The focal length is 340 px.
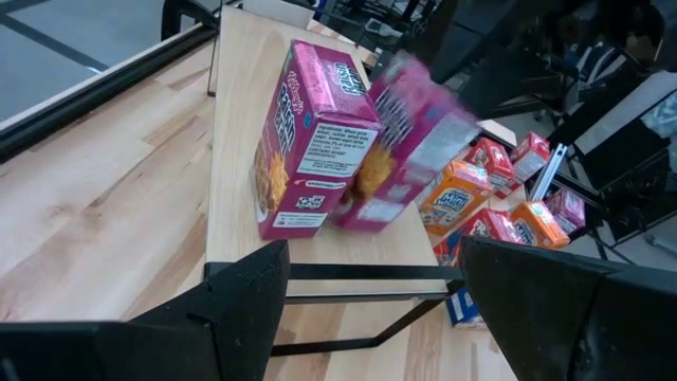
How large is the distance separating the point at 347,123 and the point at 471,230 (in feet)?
1.098

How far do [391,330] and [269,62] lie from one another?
1.129ft

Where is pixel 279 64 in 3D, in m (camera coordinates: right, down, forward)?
(-0.075, -0.157, 0.415)

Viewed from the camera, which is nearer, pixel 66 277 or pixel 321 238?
pixel 321 238

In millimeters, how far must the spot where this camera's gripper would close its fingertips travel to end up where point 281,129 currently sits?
132

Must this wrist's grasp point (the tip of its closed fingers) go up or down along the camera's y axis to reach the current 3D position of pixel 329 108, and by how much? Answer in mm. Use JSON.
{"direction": "up", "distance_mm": 63}

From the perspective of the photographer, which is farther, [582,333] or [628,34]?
[628,34]

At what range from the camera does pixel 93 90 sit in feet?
1.443

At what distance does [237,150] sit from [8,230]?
231 millimetres

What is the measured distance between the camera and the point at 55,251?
323 mm

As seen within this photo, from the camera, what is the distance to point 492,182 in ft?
1.810

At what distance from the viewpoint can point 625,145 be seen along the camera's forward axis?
3107 millimetres

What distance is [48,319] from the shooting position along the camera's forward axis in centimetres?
28.9

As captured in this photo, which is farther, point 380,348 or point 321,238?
point 380,348

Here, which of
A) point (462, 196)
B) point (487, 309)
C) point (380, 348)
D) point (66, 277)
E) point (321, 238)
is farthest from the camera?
point (462, 196)

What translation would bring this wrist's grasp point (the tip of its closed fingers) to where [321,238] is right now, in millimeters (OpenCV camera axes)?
(-27, 17, 168)

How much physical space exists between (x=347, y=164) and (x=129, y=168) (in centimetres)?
32.9

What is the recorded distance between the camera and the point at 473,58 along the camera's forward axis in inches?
8.50

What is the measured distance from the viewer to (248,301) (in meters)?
0.074

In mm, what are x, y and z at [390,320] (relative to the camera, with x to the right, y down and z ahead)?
(63, 161, 434)

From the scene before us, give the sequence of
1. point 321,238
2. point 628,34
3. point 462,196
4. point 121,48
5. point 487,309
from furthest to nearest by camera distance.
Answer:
point 121,48
point 462,196
point 321,238
point 628,34
point 487,309

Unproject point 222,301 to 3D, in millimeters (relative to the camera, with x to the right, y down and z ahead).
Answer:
(-23, 21, 66)

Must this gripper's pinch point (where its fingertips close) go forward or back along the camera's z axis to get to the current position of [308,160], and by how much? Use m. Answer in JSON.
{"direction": "forward", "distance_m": 0.087}

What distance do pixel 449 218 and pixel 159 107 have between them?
458 mm

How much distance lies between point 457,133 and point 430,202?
0.968ft

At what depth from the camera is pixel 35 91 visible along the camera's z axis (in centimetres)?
129.0

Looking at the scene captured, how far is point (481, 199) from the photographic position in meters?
0.492
